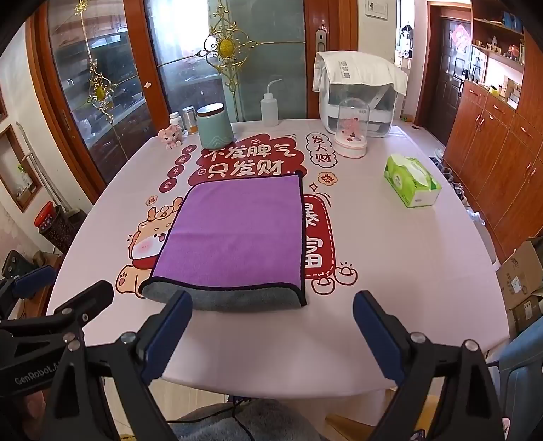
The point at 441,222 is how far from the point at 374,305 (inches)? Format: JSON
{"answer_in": 18.8}

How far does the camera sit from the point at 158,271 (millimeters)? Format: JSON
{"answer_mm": 374}

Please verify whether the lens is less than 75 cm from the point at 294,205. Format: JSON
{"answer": true}

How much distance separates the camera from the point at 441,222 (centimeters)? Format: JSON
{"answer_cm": 40.7}

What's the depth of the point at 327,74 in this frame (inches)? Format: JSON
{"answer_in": 20.9}

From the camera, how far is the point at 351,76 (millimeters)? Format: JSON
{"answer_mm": 509}

